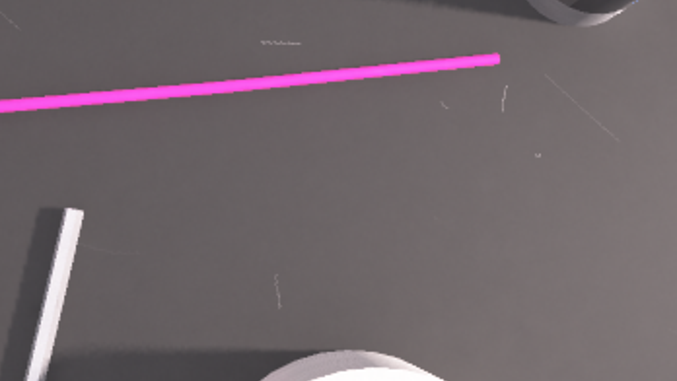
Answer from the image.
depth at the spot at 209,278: 10.3 inches.
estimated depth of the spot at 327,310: 10.5 inches.
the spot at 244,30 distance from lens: 10.7 inches.
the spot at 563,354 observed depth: 10.9 inches.
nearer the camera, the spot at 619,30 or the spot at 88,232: The spot at 88,232.
